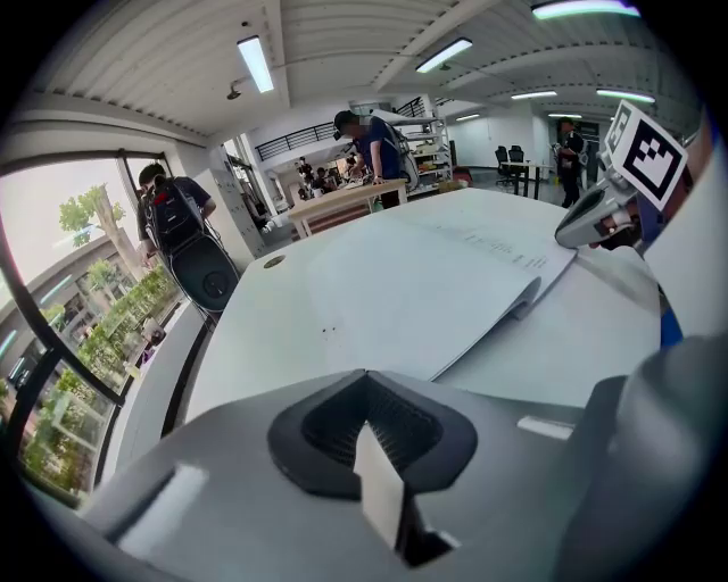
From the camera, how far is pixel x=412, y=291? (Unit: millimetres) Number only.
157

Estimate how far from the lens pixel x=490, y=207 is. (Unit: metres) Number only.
0.320

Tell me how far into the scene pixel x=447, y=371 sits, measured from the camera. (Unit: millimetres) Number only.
105

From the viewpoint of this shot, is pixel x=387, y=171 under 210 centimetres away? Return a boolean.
true

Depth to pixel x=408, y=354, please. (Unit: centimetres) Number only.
12.3

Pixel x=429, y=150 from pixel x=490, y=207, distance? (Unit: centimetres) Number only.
428.4

